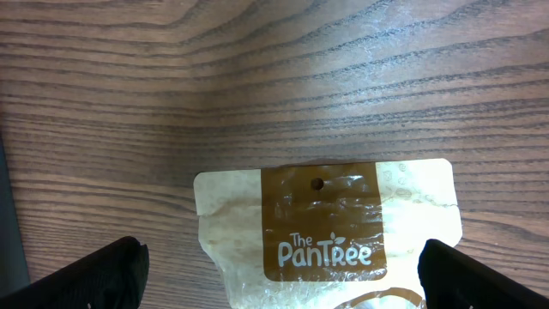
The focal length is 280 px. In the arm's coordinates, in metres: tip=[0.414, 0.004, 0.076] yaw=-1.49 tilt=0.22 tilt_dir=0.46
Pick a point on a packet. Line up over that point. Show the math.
Packet: at (315, 232)
Going straight down, the gripper lands at: (283, 178)
Offset right in the picture ≈ 0.020 m
Offset up in the picture ≈ -0.027 m
Picture right, in the arm's axes = (cos(yaw), sin(yaw)) = (cos(-1.49), sin(-1.49)) = (0.081, -0.997)
Picture up, in the arm's axes = (-sin(yaw), cos(yaw)) = (0.997, 0.081)
Move = offset right · picture right + offset up · picture up = 0.020 · (0.081, -0.997) + (-0.027) · (0.997, 0.081) = (-0.025, -0.022) m
Target = tip + move = (0.414, 0.004) + (-0.025, -0.022) = (0.389, -0.018) m
Length of the move = √((-0.025)² + (-0.022)²) = 0.033 m
Lined up before moving (within 0.02 m)? 0.033 ≥ 0.02, so no
